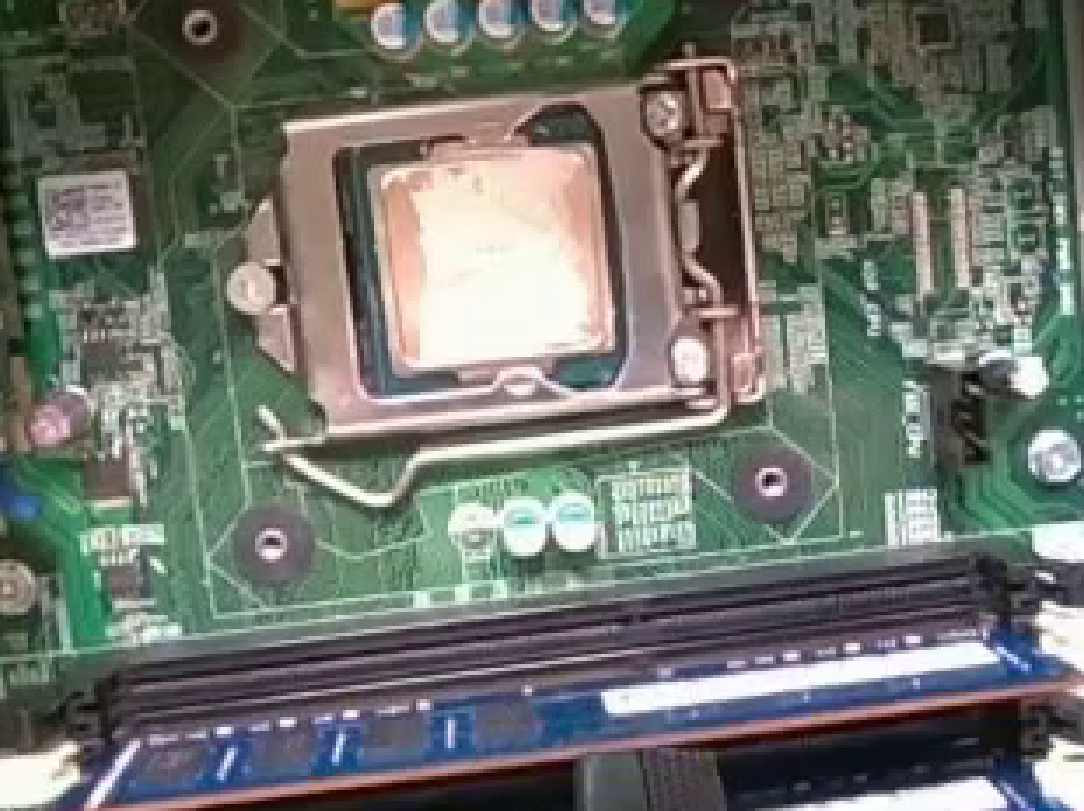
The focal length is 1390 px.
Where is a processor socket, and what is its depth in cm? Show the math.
Location: (526, 256)
Opposite edges: (258, 326), (748, 251)
Size in the image = sqrt((748 - 258)^2 + (326 - 251)^2) = 496 px
Actual size: about 7.2 cm
Distance from the camera = focal length * actual size / size in the image = 1390 * 7.2 / 496 = 20.2 cm
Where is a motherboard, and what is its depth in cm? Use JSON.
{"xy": [358, 99], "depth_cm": 19.6}
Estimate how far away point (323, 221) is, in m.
0.195
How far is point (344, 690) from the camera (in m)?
0.203
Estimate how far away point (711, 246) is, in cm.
20.1
